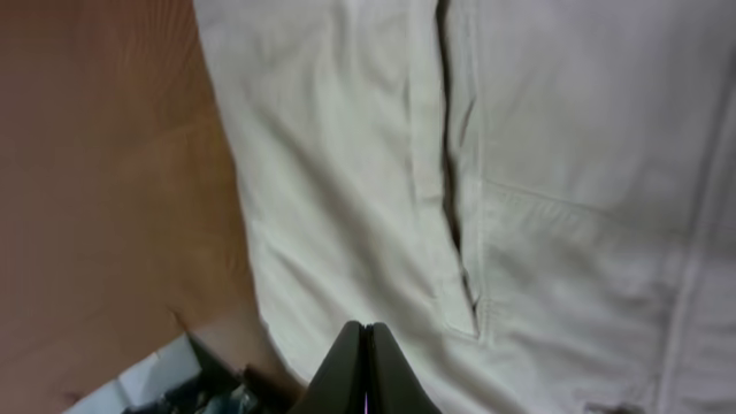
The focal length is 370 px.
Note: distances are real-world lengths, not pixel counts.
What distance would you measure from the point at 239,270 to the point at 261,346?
11.6cm

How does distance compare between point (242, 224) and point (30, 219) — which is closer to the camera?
point (242, 224)

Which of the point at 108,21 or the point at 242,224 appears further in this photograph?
the point at 108,21

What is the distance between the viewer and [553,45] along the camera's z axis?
0.416 feet

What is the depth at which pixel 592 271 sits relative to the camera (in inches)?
5.59

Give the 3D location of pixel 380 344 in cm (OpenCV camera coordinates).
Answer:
(0.3, 2.9, 7.8)

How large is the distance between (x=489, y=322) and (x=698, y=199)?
100 millimetres

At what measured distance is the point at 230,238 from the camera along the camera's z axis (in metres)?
0.431

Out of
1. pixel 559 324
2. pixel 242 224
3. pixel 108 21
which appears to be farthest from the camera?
pixel 108 21

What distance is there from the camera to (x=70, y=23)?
2.067 feet

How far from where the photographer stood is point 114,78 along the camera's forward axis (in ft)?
1.885

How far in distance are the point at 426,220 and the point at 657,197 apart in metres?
0.093

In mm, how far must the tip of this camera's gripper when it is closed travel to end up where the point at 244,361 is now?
564

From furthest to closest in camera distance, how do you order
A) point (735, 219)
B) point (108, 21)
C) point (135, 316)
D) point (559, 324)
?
point (135, 316) > point (108, 21) > point (559, 324) > point (735, 219)

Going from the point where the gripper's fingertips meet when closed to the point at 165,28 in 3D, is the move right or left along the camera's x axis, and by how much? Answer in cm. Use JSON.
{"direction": "left", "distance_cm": 19.4}

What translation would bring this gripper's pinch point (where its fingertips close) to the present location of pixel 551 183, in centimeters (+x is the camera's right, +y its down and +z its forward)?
(7.1, -4.3, 4.6)

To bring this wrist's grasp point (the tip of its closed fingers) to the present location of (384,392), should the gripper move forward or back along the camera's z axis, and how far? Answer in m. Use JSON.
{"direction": "back", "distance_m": 0.035}

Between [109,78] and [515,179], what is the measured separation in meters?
0.673

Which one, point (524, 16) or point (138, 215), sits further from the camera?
point (138, 215)

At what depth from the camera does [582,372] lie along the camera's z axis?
0.160 metres

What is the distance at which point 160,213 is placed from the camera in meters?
0.654

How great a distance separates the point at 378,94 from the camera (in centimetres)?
18.1

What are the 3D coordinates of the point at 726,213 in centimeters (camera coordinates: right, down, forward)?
(10.6, 0.2, 10.9)

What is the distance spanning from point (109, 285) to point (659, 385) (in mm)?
938

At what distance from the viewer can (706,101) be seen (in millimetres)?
104

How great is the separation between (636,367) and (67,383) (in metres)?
1.051

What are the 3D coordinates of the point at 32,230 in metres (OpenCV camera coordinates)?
(-0.620, 0.047, 0.690)
